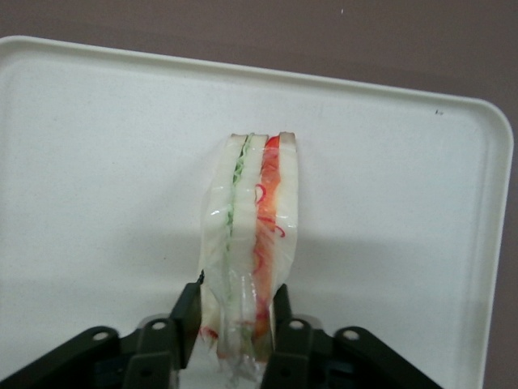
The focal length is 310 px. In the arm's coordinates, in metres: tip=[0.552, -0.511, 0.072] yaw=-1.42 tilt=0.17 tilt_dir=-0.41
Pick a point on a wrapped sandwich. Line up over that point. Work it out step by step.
Wrapped sandwich: pixel (251, 219)
Spot straight below the gripper: (237, 299)
Offset right in the image ≈ 0.006 m
Offset up in the image ≈ 0.043 m
Image right, in the arm's axes = (cos(yaw), sin(yaw)) = (cos(-1.42), sin(-1.42)) = (0.150, -0.989)
Image up, in the arm's axes = (-sin(yaw), cos(yaw)) = (0.989, 0.150)
Move = offset right * image right + offset up * image up = 0.006 * (0.150, -0.989) + 0.043 * (0.989, 0.150) = (0.043, 0.001) m
Target = tip + move = (0.552, -0.511) + (0.043, 0.001) = (0.595, -0.510) m
Distance to move = sqrt(0.043^2 + 0.001^2) = 0.043 m
Lined up before moving (within 0.02 m)? 0.043 >= 0.02, so no
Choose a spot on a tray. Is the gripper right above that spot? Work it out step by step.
Tray: pixel (105, 146)
Spot straight below the gripper: (237, 299)
Offset right in the image ≈ -0.089 m
Offset up in the image ≈ 0.088 m
Image right, in the arm's axes = (cos(yaw), sin(yaw)) = (cos(-1.42), sin(-1.42)) = (0.150, -0.989)
Image up, in the arm's axes = (-sin(yaw), cos(yaw)) = (0.989, 0.150)
Move = offset right * image right + offset up * image up = -0.089 * (0.150, -0.989) + 0.088 * (0.989, 0.150) = (0.074, 0.101) m
Target = tip + move = (0.552, -0.511) + (0.074, 0.101) = (0.626, -0.410) m
Distance to move = sqrt(0.074^2 + 0.101^2) = 0.125 m
Lined up (within 0.02 m)? 0.125 >= 0.02, so no
